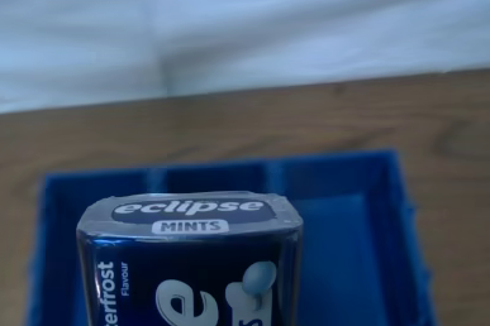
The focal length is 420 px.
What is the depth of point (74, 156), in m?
0.457
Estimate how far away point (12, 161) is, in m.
0.461
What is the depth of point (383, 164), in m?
0.345
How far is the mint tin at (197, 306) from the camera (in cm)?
7.1
